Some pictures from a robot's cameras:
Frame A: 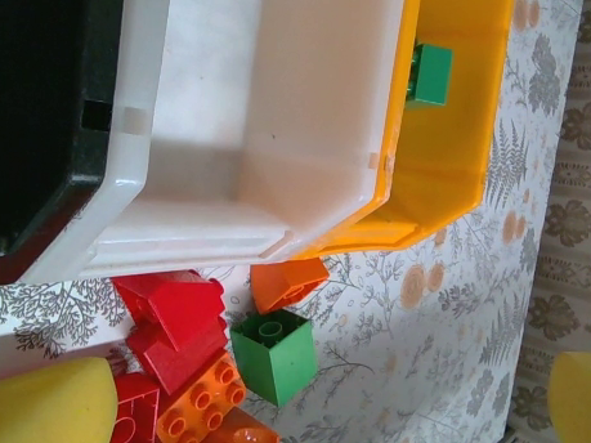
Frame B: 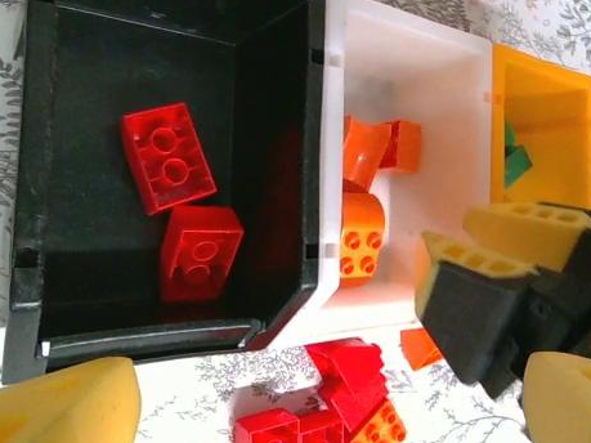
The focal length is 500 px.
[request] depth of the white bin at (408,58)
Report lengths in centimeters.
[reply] Maybe 29.6 centimetres.
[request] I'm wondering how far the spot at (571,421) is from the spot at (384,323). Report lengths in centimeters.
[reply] 23.6 centimetres or so.
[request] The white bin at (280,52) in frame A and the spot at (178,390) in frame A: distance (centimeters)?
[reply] Just about 16.9 centimetres.
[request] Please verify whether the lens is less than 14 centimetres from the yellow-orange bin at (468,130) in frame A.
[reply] Nope
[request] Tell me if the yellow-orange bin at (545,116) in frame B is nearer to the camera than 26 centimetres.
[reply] Nope
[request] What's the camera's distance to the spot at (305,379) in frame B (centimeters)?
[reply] About 32.1 centimetres from the camera.
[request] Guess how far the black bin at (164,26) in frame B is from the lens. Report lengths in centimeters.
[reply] I'd estimate 26.1 centimetres.
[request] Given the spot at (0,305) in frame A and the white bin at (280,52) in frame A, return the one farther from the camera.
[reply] the white bin at (280,52) in frame A
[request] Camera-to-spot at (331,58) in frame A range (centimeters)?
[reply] I'd say 22.3 centimetres.
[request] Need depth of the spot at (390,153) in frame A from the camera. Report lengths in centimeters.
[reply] Around 21.8 centimetres.
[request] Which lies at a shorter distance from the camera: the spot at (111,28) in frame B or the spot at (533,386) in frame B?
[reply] Closer: the spot at (533,386) in frame B
